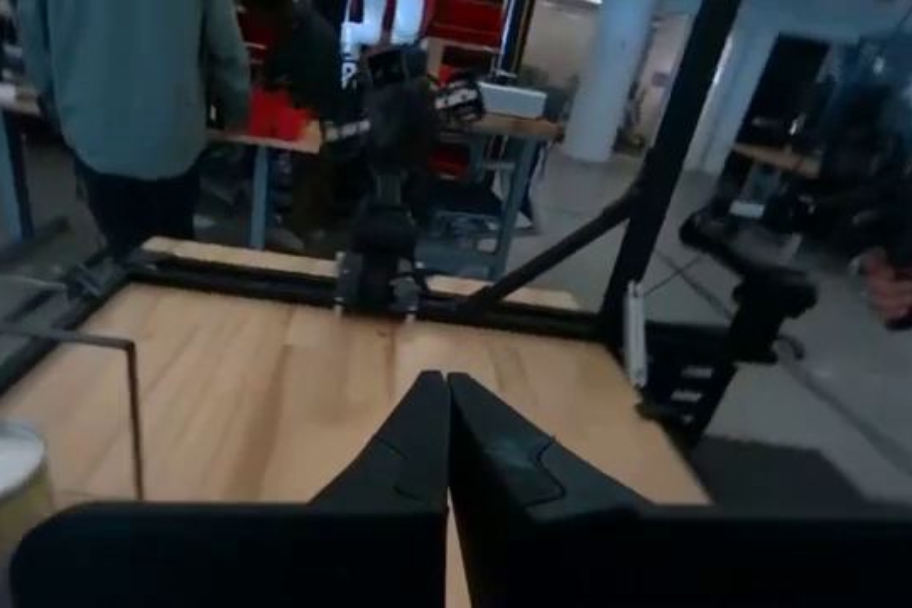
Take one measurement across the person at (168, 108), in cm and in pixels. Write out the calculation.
True span ≈ 66.8 cm
Endpoints: (59, 132), (250, 91)
Span in pixels = √((250 - 59)² + (132 - 91)²) = 195 px
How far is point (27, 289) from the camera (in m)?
2.434
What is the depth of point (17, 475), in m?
0.281
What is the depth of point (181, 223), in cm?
211.2
